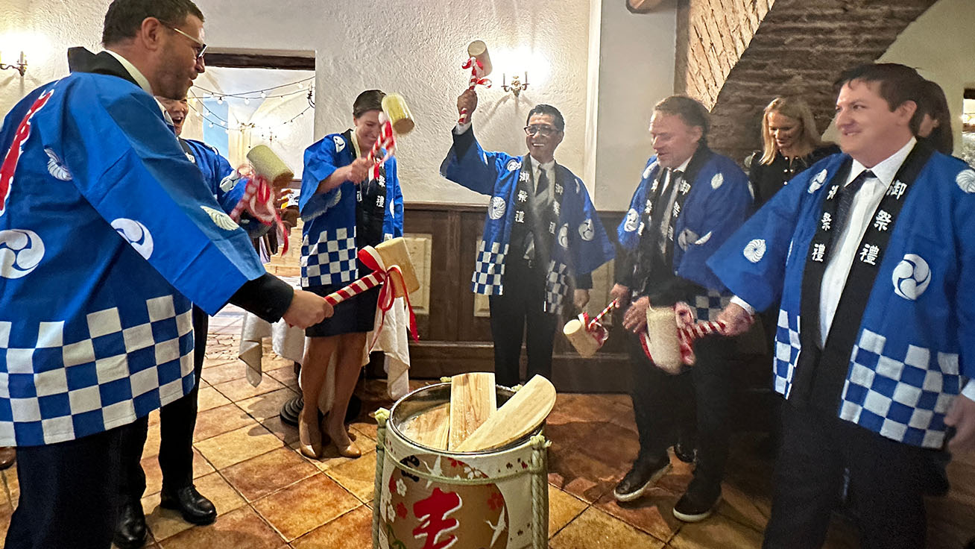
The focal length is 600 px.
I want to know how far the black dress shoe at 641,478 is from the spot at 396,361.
1.51 m

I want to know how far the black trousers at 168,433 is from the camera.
2.60 m

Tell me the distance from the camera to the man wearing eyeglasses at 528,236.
2.83 m

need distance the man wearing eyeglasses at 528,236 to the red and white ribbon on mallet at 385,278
0.82 m

